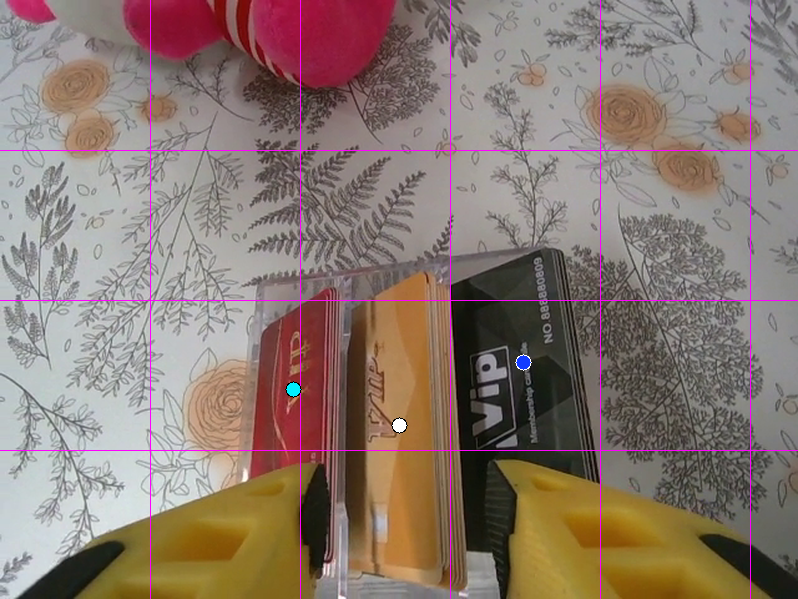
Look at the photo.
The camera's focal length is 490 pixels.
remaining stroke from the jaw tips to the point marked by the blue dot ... 5.3 centimeters
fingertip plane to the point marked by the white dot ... 4.9 centimeters
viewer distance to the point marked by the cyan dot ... 17.0 centimeters
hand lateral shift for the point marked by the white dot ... Left 0.2 centimeters
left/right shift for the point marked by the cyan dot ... Left 3.9 centimeters
